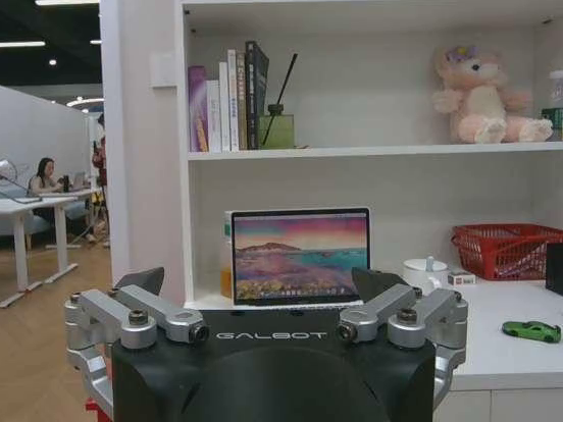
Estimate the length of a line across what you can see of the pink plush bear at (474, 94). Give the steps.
True size: about 24.4 cm
Edges: (432, 96), (527, 93)
Size in pixels = sqrt((527 - 432)^2 + (96 - 93)^2) = 95 px
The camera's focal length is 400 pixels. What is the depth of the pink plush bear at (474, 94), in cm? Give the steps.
Depth = focal length * true size / size in pixels = 400 * 24.4 / 95 = 102.7 cm
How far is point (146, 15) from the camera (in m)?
1.134
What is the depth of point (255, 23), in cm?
103.3
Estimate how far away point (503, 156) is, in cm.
115.2
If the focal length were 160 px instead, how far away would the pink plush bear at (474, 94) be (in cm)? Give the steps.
Depth = focal length * true size / size in pixels = 160 * 24.4 / 95 = 41.1 cm
